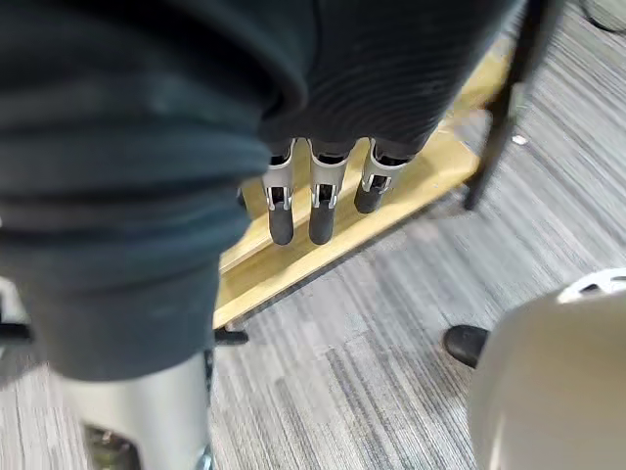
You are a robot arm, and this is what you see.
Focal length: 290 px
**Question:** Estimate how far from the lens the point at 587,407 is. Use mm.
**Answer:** 168 mm

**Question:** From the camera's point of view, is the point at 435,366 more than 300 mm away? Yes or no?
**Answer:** Yes

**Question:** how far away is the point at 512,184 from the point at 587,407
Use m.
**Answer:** 0.469 m

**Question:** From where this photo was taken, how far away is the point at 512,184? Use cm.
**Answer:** 53.2 cm

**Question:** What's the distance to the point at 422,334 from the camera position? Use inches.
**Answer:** 20.6 in

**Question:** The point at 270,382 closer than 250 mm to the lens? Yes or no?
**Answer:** No

